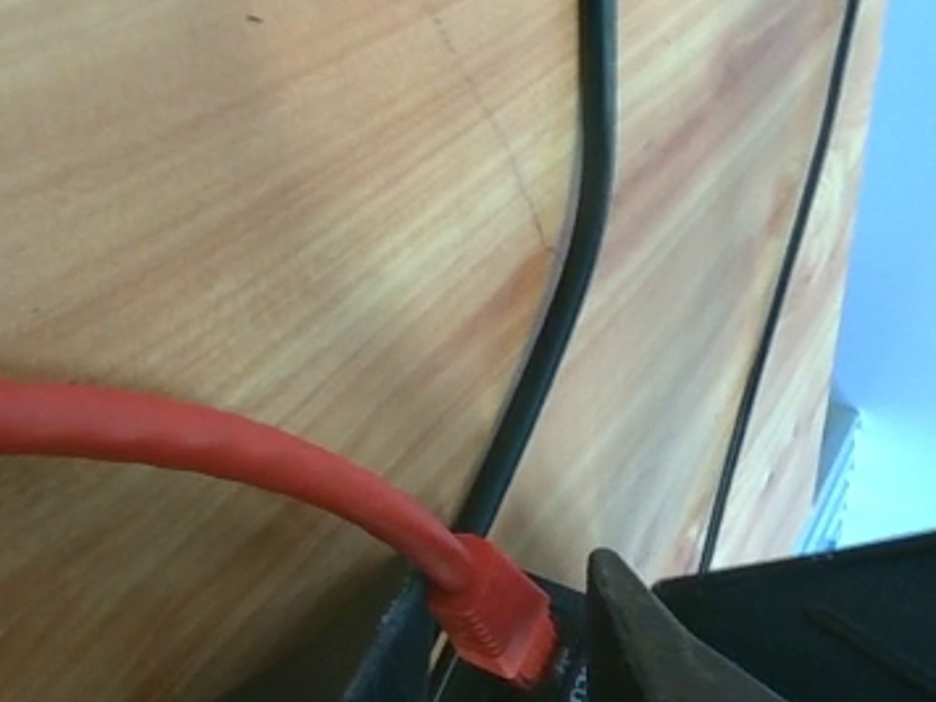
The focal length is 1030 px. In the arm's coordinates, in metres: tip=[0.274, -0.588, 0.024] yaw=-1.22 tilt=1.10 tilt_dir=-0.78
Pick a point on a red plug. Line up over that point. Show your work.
Red plug: at (500, 624)
Going straight down, the gripper lands at: (501, 574)
Offset right in the picture: about -0.002 m
Offset up in the picture: about -0.007 m
Picture right, in the arm's axes = (cos(yaw), sin(yaw)) = (cos(-1.22), sin(-1.22)) = (0.344, -0.939)
Picture up, in the arm's axes = (-sin(yaw), cos(yaw)) = (0.939, 0.344)
Move = offset right * picture right + offset up * picture up = -0.002 * (0.344, -0.939) + (-0.007) * (0.939, 0.344) = (-0.007, -0.001) m
Target = tip + move = (0.274, -0.588) + (-0.007, -0.001) = (0.267, -0.589) m
Length of the move = sqrt((-0.007)^2 + (-0.001)^2) = 0.007 m
Already lined up (within 0.02 m)? 0.007 < 0.02, so yes
